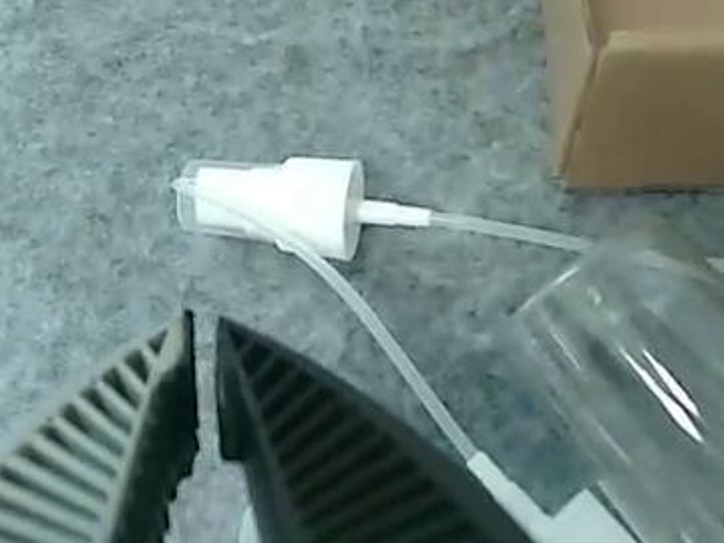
Along the viewing direction, how far away is the surface at (562,393) (cm)? Return JSON. -> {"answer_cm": 19.4}
How far away from the viewer does the surface at (238,175) sit (cm)? Return JSON. -> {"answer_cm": 21.2}
Checking: how far is the surface at (274,389) from my camera right now (cm)? Return JSON. -> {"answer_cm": 11.7}
From where this photo was taken, how far away is the surface at (614,95) (cm)? Return JSON. -> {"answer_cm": 18.1}
The surface at (238,175) to the surface at (399,256), how far (cm)? Return JSON. -> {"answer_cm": 4.3}
